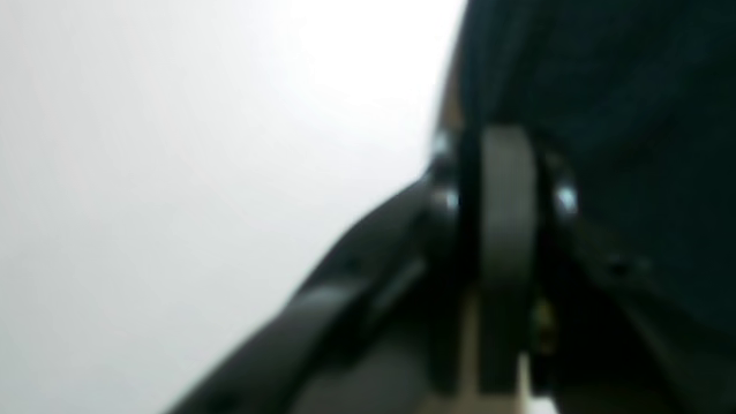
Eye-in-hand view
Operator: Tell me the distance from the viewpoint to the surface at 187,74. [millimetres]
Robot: about 123 millimetres
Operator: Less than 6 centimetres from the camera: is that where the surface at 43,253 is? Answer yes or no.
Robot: no
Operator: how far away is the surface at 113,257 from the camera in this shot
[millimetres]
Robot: about 119 millimetres
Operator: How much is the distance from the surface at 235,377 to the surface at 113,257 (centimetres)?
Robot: about 6.0 centimetres
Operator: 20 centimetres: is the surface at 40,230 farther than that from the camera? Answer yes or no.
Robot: no
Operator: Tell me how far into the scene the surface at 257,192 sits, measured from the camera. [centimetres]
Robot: about 12.1 centimetres
